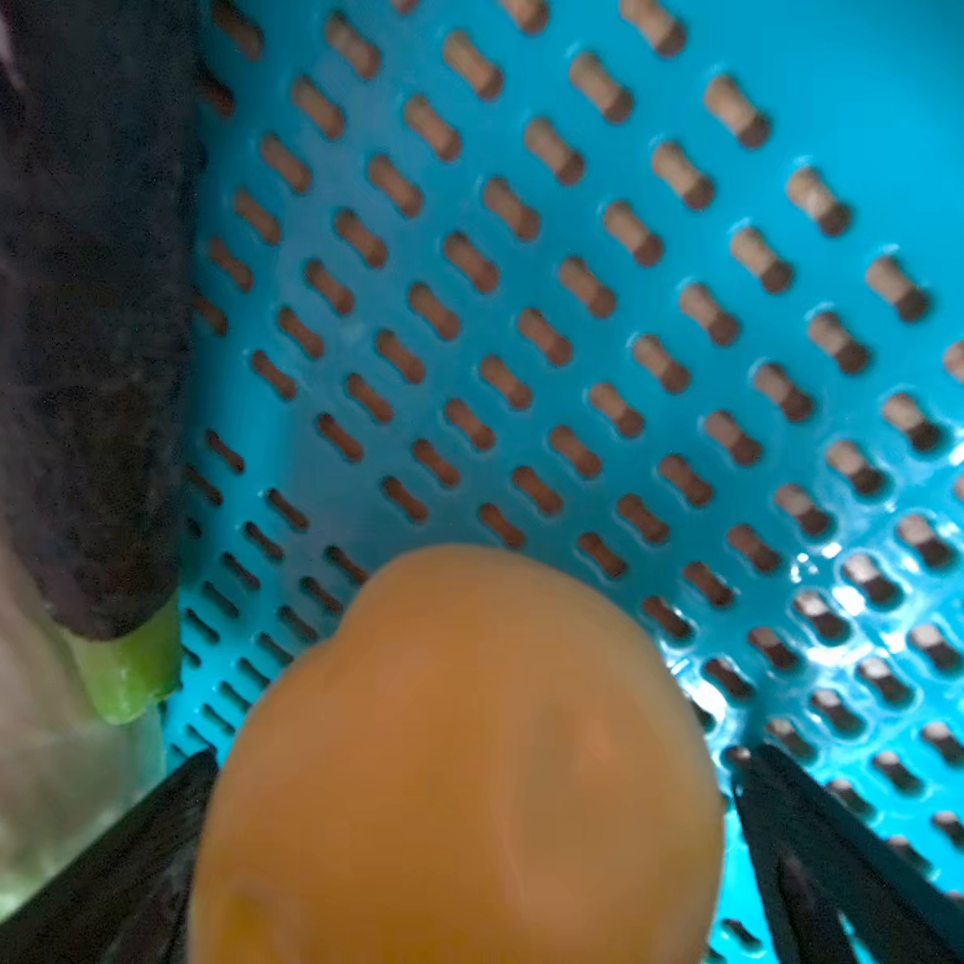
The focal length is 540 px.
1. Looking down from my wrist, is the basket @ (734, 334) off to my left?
No
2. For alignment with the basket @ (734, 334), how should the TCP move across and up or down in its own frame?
Right 37 millimetres, up 68 millimetres
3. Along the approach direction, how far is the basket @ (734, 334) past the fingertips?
15 millimetres
